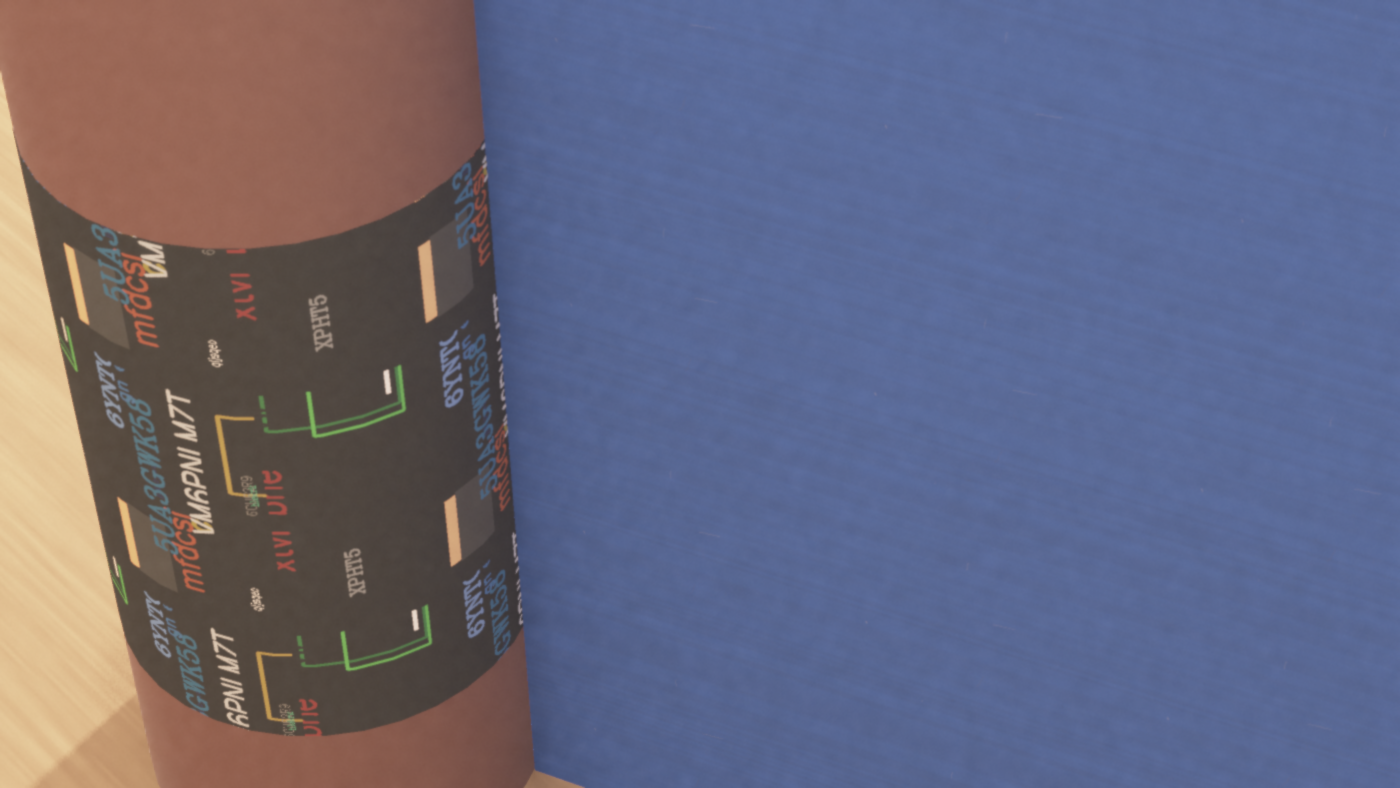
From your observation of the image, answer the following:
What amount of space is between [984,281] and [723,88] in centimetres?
4.7

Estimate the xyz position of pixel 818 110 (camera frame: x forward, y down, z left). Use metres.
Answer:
(0.414, -0.040, -0.017)

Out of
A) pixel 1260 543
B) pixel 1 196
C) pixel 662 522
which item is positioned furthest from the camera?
pixel 1 196

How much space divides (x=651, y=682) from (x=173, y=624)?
0.084 meters

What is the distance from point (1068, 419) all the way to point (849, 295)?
3.7cm

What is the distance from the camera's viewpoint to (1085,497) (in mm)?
442

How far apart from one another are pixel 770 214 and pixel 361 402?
7.2 centimetres

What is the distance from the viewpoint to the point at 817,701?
0.500 m

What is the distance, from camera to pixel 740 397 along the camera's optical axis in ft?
1.507

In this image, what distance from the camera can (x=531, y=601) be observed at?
516 millimetres

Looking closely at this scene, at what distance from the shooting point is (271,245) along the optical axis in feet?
1.407

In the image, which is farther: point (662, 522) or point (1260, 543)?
point (662, 522)

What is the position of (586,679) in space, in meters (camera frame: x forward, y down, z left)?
(0.524, 0.051, 0.020)

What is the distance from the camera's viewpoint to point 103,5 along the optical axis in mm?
404

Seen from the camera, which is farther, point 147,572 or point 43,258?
point 147,572

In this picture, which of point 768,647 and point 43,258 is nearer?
point 43,258

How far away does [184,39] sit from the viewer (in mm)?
403

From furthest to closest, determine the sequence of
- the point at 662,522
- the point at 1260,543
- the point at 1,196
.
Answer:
the point at 1,196 → the point at 662,522 → the point at 1260,543

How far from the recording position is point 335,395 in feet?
1.481

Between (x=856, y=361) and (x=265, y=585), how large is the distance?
107 mm

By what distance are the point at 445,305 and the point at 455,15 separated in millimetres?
51

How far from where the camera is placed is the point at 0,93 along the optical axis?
0.703m

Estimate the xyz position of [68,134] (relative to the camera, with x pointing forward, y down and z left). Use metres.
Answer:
(0.423, -0.037, 0.091)
